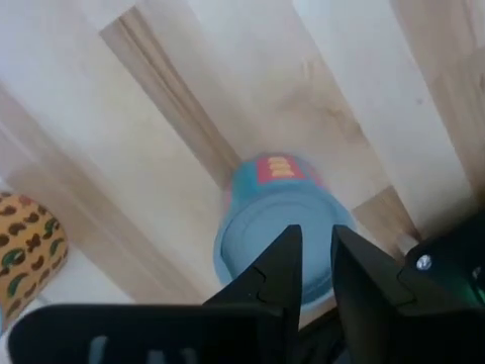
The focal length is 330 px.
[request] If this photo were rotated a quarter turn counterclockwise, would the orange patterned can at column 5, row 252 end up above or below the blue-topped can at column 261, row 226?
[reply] below
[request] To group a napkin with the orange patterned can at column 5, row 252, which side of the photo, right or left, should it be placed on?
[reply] left
